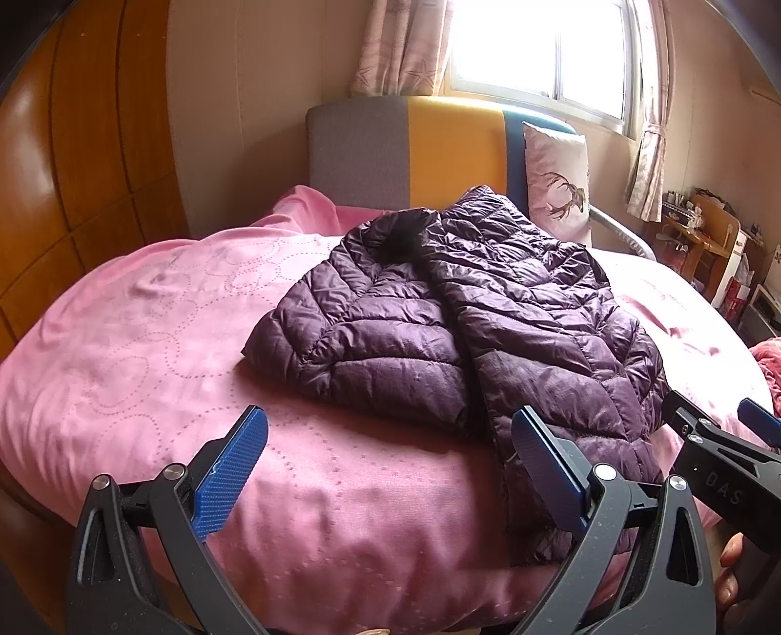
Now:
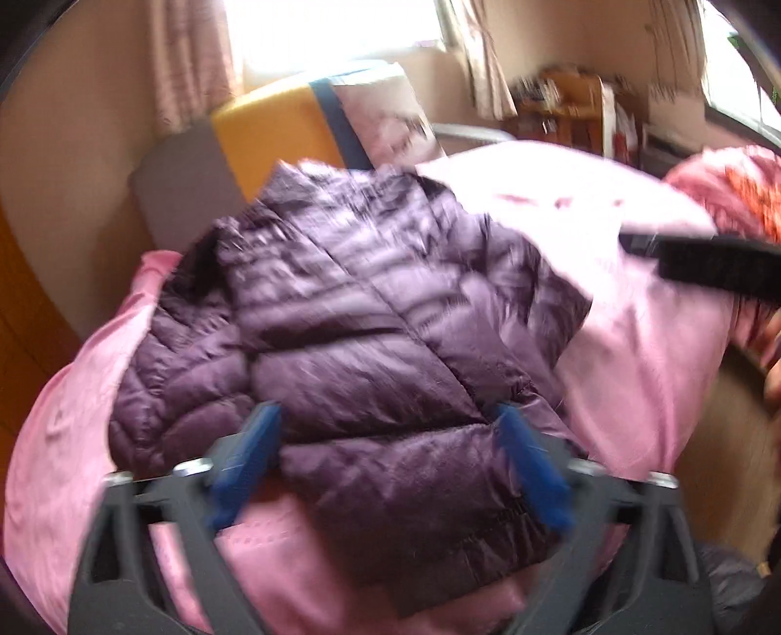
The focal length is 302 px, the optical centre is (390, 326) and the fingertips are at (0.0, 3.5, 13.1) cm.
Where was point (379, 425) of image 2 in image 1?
[575, 423]
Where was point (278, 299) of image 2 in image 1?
[503, 309]
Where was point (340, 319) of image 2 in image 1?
[559, 349]
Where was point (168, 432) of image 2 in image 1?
[350, 361]
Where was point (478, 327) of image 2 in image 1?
[630, 391]
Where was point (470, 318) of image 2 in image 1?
[627, 384]
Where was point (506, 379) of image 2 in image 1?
[640, 423]
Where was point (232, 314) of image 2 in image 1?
[428, 294]
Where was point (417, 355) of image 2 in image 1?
[601, 391]
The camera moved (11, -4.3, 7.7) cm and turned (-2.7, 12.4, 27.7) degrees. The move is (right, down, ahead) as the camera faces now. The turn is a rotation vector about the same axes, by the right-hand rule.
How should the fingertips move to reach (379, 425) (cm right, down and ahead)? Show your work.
Same point in image 1: (575, 423)
Lens distortion: too large to triangulate
Estimated depth: about 13.3 cm
Right of the camera = (x - centre x) * depth / focal length = (379 - 390) * 13.3 / 302 = -0.5 cm
Down from the camera = (y - centre y) * depth / focal length = (425 - 326) * 13.3 / 302 = 4.4 cm
Offset = (right, down, depth) - fingertips = (-0.5, 4.4, 13.3) - (0.0, 3.5, 13.1) = (-0.5, 0.9, 0.2) cm
If I closed now, would that point be between the fingertips? maybe
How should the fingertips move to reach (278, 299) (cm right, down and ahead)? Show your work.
Same point in image 1: (503, 309)
Lens distortion: too large to triangulate
Estimated depth: about 20.9 cm
Right of the camera: about -8.1 cm
Down from the camera: about -2.0 cm
Offset = (right, down, depth) - fingertips = (-8.1, -2.0, 20.9) - (0.0, 3.5, 13.1) = (-8.1, -5.5, 7.8) cm
If I closed now, would that point be between the fingertips? no
